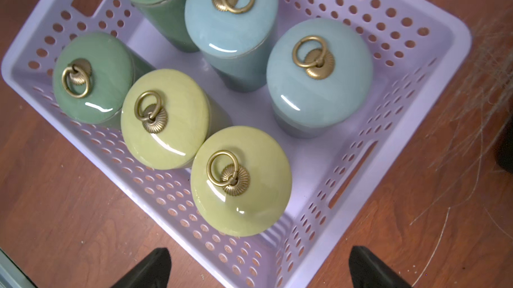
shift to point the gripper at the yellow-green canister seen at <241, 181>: Left: 14 millimeters, then up: 14 millimeters.
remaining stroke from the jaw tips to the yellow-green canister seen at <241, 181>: 44 millimeters.
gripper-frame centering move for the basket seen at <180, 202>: Left: 80 millimeters, then down: 36 millimeters.
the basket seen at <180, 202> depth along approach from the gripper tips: 82 millimeters.
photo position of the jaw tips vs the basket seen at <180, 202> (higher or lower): Lower.
